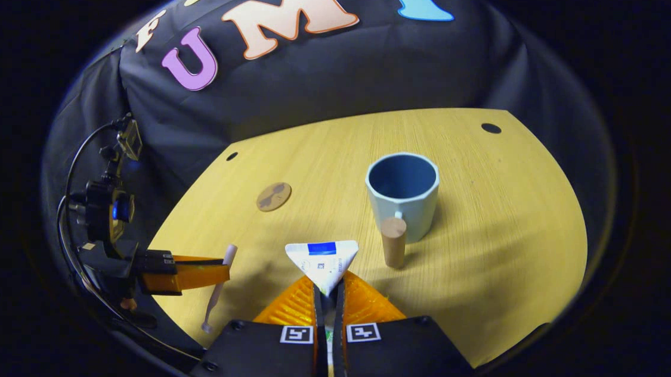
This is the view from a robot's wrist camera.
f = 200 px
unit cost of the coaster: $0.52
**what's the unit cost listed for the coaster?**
it's listed at $0.52.

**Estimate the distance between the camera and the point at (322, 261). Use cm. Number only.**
11.6

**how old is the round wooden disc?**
can't tell its age from the photo.

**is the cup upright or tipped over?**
upright

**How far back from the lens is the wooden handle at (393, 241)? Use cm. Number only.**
14.3

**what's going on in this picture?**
two grippers with orange fingers are holding things over a light wood tabletop with a pale blue cup and a round wooden disc on it, with big letters on dark fabric behind.

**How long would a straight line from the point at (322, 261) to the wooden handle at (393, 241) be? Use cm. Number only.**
6.1

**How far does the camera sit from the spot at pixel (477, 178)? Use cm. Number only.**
25.7

